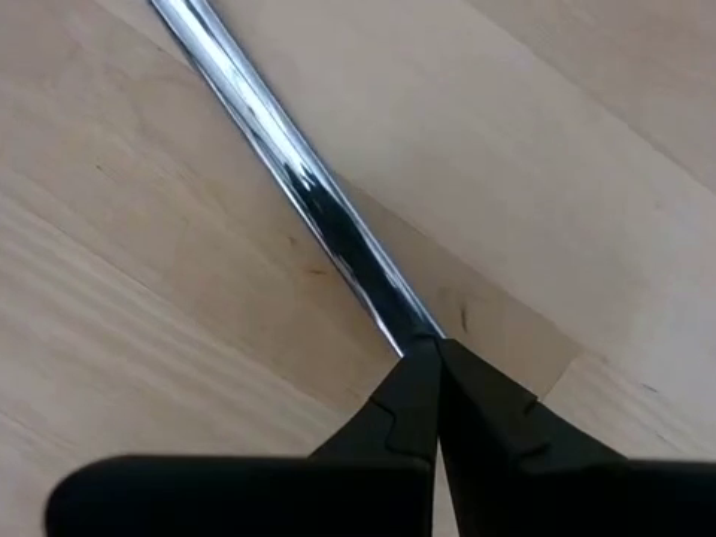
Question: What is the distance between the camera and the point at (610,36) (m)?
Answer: About 0.101 m

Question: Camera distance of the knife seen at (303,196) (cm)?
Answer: About 10.6 cm

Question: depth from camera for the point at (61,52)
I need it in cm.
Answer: About 10.6 cm

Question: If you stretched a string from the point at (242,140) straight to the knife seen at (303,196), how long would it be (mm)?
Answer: About 17 mm

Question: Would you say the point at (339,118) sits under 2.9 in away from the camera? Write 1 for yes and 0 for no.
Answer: 0

